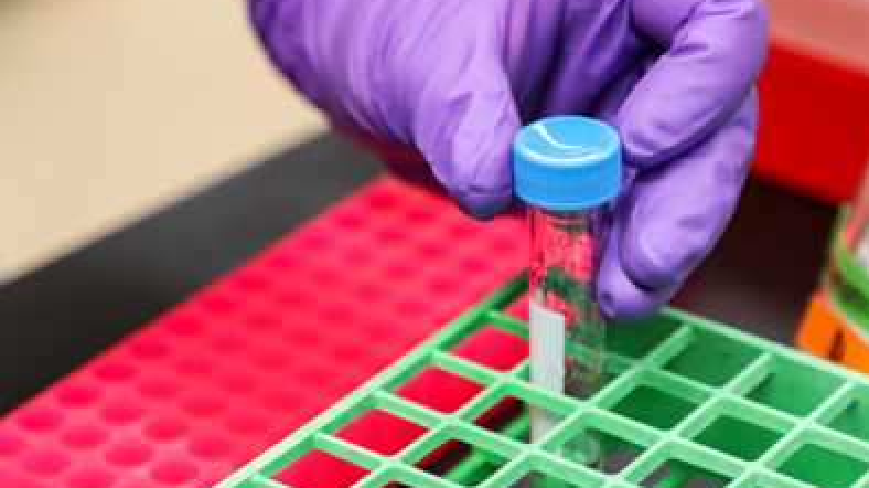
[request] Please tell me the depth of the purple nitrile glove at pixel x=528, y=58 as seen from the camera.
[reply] 623mm
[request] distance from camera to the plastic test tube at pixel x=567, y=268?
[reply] 550mm
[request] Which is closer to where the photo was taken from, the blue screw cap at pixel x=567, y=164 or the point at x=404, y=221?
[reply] the blue screw cap at pixel x=567, y=164
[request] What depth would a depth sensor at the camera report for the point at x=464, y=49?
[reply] 598mm
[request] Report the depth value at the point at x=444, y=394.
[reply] 651mm
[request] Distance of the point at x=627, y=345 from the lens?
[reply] 577mm
